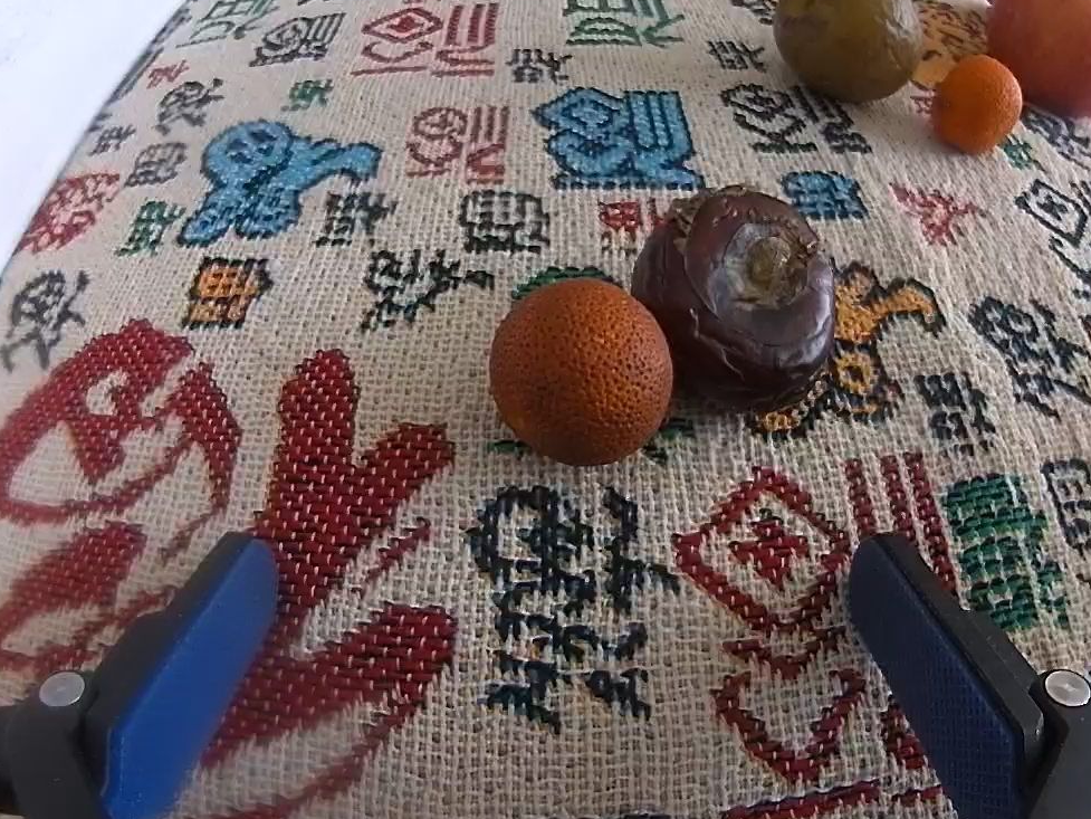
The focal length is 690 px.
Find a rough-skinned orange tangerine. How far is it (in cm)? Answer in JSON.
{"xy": [581, 370], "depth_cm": 10.7}
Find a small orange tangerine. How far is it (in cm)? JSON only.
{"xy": [977, 102], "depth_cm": 17.0}
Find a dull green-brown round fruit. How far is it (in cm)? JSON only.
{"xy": [847, 27], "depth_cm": 17.5}
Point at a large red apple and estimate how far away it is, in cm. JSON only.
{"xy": [1061, 35], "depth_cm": 18.2}
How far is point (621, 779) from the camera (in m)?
0.09
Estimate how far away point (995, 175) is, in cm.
18.0
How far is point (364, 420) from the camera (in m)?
0.13
